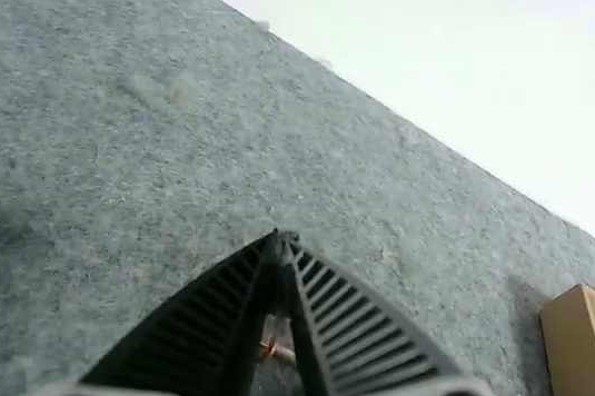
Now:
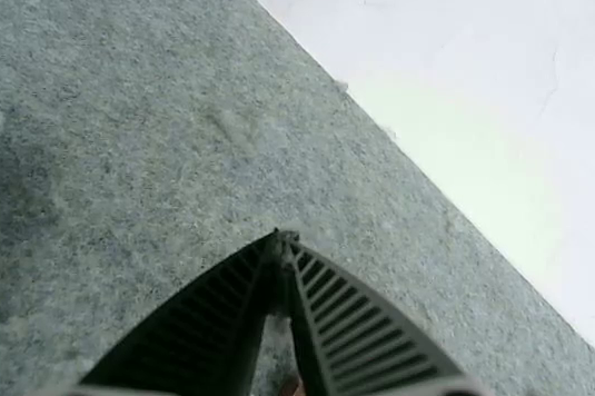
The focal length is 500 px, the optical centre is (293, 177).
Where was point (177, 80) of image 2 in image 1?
[75, 57]
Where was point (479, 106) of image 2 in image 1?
[404, 12]
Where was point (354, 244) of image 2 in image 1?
[303, 180]
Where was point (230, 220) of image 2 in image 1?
[162, 186]
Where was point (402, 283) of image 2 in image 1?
[361, 207]
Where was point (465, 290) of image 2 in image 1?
[429, 199]
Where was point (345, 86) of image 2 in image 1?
[266, 25]
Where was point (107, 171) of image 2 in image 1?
[11, 167]
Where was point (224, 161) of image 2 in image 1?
[144, 129]
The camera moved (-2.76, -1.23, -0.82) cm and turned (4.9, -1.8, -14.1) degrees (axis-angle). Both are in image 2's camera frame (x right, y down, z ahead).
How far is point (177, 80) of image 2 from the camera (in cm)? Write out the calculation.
Same point in image 1: (75, 57)
Lens distortion: small
Corrected for the turn = (75, 57) rotated by (-4.9, 1.8, 14.1) degrees = (127, 57)
Shift in x = 127 - 177 = -50 px
Pixels from centre = 127 - 293 = -166 px
Depth = (focal length · move right - pixels from centre · move ahead) / shift = (500 · (-2.76) - (-166) · (-0.82)) / (-50) = (-1380 - 136.12) / (-50) = -1516.12 / (-50) = 30.3 cm
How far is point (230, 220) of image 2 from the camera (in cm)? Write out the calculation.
Same point in image 1: (162, 186)
Lens distortion: small
Corrected for the turn = (162, 186) rotated by (-4.9, 1.8, 14.1) degrees = (175, 198)
Shift in x = 175 - 230 = -55 px
Pixels from centre = 175 - 293 = -118 px
Depth = (focal length · move right - pixels from centre · move ahead) / shift = (500 · (-2.76) - (-118) · (-0.82)) / (-55) = (-1380 - 96.76) / (-55) = -1476.76 / (-55) = 26.9 cm
